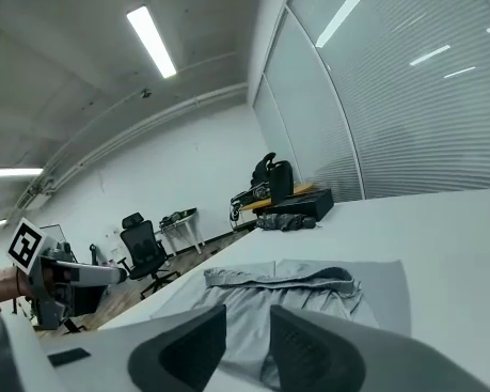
<question>Give the depth of the pants at (x=283, y=284) relative to the camera. Roughly is fine. Spell it out.</question>
<answer>Twenty-six centimetres.</answer>
<question>please estimate depth for the spot at (x=204, y=139)
Roughly is fine. Spell it out.</question>
<answer>Three hundred twenty-one centimetres.</answer>
<question>Work out how far the spot at (x=328, y=288) is from the camera's viewpoint. Roughly is fine. Spell it out.</question>
<answer>Twenty-one centimetres.</answer>
